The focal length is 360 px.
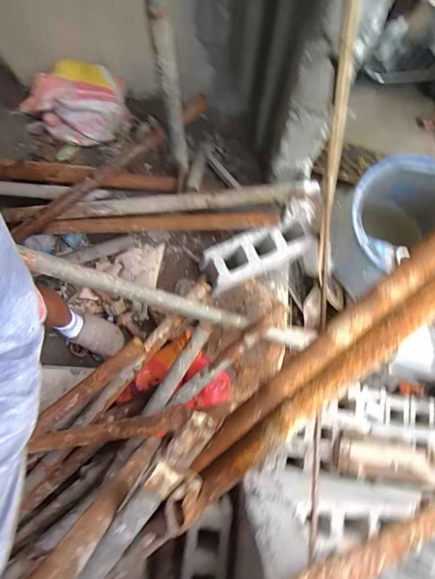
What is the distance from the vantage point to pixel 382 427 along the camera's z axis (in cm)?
159.0

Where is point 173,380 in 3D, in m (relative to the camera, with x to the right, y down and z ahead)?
(-0.126, 0.260, 1.027)

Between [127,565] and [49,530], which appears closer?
[127,565]

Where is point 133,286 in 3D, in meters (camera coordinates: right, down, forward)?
(-0.219, -0.007, 0.937)

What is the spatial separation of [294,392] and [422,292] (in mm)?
249

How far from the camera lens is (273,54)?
1.20m

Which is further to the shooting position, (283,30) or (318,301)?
(318,301)

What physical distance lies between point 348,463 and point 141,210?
4.048ft

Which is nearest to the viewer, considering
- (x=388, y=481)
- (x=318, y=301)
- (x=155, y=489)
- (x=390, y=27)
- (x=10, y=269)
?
(x=10, y=269)

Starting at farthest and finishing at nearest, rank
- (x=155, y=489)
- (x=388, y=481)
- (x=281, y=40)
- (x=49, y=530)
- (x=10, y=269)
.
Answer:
(x=388, y=481) → (x=281, y=40) → (x=49, y=530) → (x=155, y=489) → (x=10, y=269)

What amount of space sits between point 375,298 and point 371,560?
0.41m

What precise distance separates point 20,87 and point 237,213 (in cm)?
103.5

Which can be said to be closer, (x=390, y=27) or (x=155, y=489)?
(x=155, y=489)

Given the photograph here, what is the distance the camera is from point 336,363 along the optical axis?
0.57 meters

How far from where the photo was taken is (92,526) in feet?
1.82

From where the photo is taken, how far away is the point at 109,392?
3.603 ft

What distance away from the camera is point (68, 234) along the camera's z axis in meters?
1.34

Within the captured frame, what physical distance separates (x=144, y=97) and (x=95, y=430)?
1196 millimetres

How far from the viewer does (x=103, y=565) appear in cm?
61.7

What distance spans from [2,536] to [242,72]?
148.0 centimetres

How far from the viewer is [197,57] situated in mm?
1229

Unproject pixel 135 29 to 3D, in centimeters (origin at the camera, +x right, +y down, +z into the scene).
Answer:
(-25.8, -82.5, 114.5)

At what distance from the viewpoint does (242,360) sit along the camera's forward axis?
1289mm
